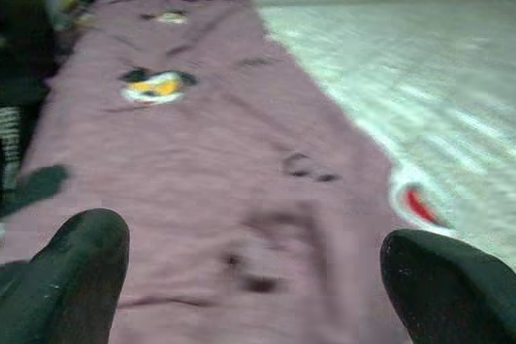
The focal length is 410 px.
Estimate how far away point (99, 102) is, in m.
0.61
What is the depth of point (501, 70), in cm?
76.6
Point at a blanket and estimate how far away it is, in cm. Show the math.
Location: (211, 205)
Edge pixels: (12, 215), (396, 215)
Size in the image = 396 - 12 = 384 px
Real size ≈ 35.7 cm
Depth = focal length × real size / size in the image = 410 × 35.7 / 384 = 38.1 cm
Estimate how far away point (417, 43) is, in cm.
92.3
